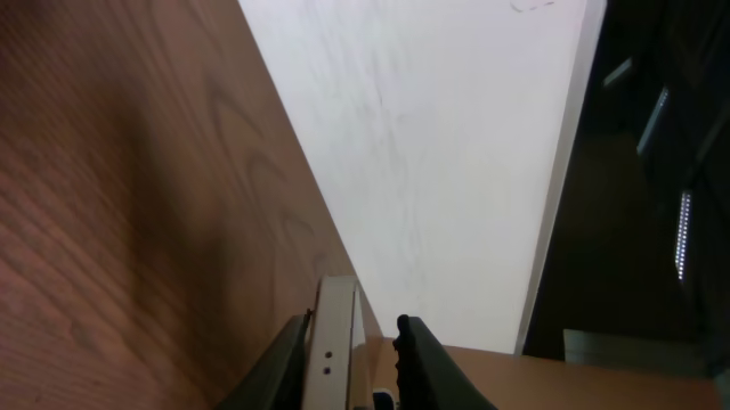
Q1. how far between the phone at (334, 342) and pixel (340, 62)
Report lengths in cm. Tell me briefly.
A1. Best guess: 43 centimeters.

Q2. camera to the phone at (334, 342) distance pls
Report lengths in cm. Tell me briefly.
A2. Close to 8 centimeters.

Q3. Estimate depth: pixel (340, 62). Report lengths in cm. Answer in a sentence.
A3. Its depth is about 45 centimeters.

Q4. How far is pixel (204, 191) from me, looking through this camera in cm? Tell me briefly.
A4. Roughly 39 centimeters.

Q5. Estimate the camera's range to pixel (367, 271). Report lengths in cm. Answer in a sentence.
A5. The camera is 82 centimeters from pixel (367, 271).

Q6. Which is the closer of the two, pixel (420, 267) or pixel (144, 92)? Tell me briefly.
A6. pixel (144, 92)

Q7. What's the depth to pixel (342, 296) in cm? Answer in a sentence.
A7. It's about 8 centimeters away.

